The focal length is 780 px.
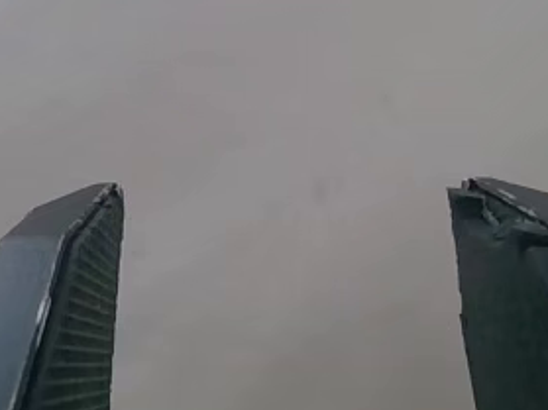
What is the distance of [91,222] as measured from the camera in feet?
0.28

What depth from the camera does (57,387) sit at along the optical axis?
0.07m

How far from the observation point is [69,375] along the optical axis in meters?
0.07

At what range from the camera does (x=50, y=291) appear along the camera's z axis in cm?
7.1

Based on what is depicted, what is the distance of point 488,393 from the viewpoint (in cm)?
9.0

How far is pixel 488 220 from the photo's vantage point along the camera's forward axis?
3.61 inches

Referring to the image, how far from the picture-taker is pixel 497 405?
0.284 feet
